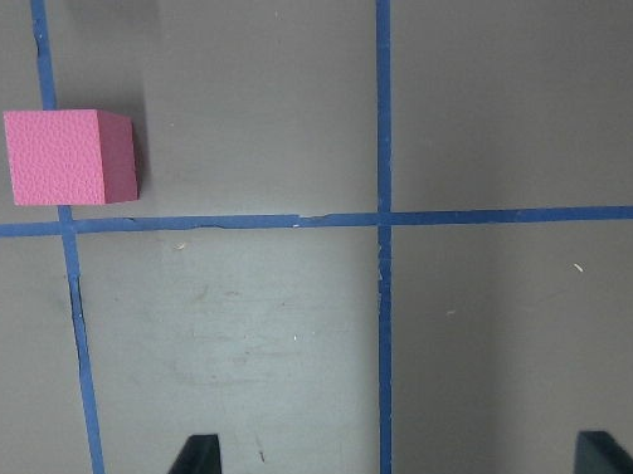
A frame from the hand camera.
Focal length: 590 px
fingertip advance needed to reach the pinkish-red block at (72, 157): 23 centimeters
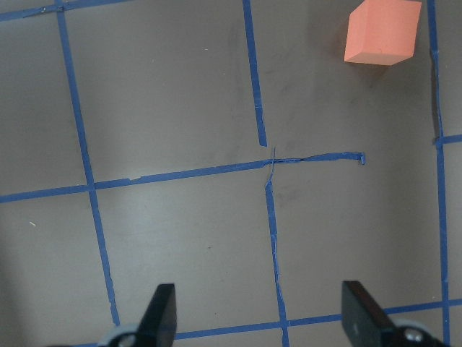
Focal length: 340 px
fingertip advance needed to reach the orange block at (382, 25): 24 centimeters
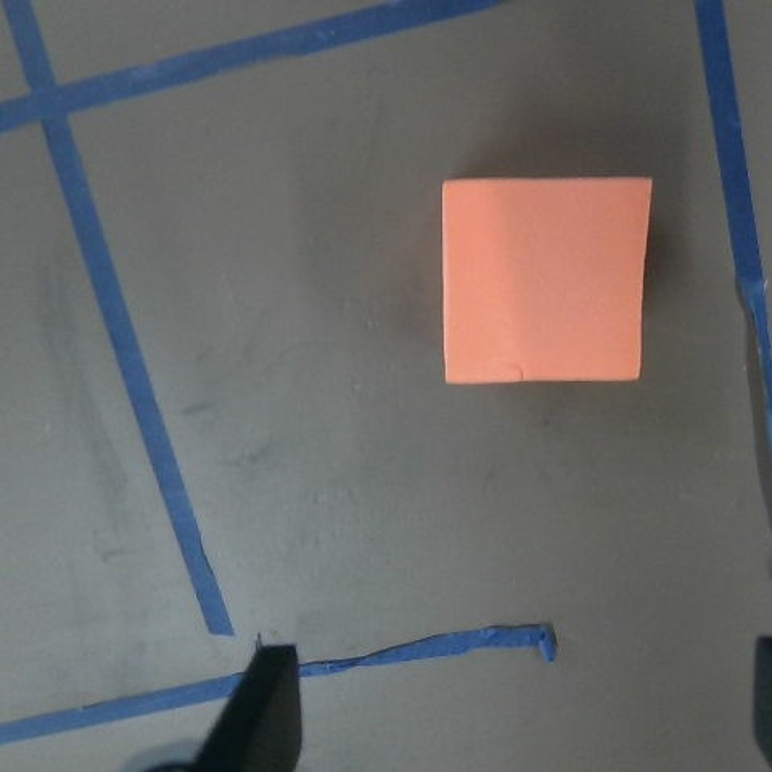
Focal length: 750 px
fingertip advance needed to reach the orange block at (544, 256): 7 centimeters
